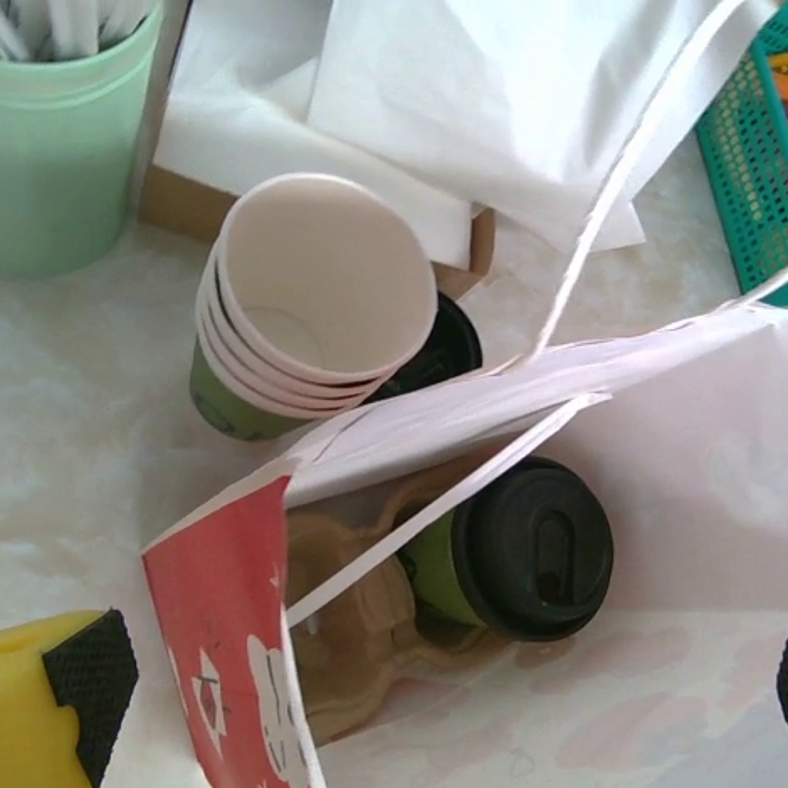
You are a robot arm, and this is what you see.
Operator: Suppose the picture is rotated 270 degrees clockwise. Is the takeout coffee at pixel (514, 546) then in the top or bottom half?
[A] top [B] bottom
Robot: A
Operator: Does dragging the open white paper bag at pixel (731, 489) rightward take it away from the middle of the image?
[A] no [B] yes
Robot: B
